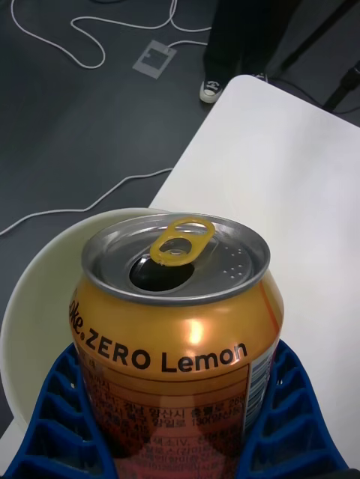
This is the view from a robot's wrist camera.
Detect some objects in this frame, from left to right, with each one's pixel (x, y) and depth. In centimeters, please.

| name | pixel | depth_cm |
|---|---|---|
| black sneaker | [211, 90] | 146.4 |
| black tripod | [302, 49] | 131.7 |

